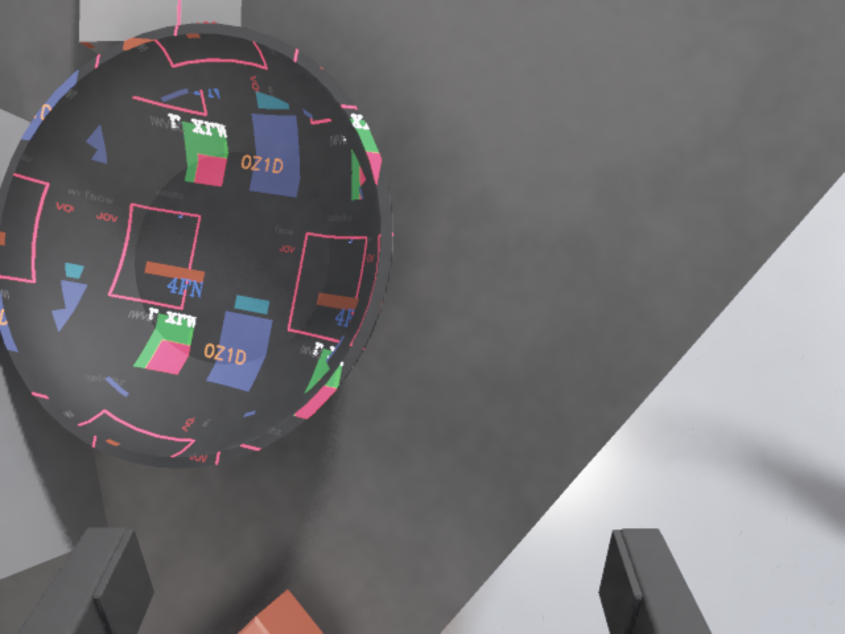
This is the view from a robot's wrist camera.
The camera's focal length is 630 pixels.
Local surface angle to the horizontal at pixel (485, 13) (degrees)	0°
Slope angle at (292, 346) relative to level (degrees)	32°
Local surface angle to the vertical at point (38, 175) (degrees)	24°
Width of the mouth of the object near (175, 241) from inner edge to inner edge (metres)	0.115 m
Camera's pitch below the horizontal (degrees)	77°
